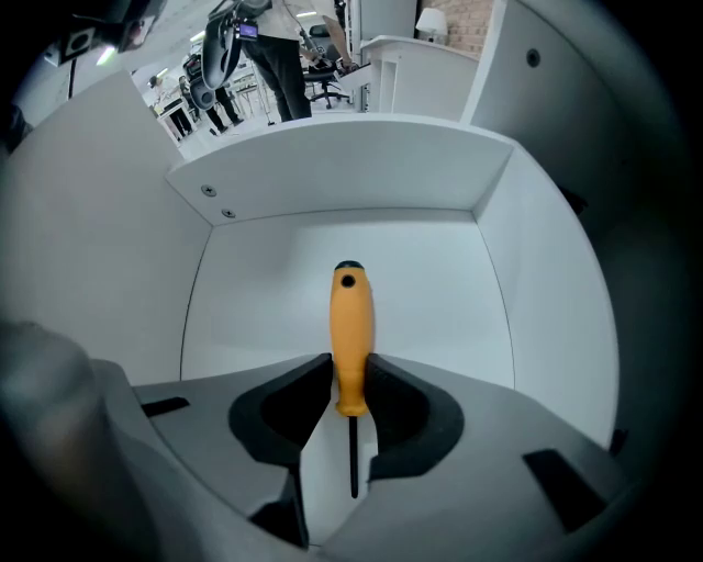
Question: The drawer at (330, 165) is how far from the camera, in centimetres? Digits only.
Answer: 11.1

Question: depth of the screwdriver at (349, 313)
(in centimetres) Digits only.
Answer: 10.4

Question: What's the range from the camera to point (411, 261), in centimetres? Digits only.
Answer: 13.0

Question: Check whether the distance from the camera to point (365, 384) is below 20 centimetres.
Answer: yes

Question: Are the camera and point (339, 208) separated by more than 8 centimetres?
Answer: yes

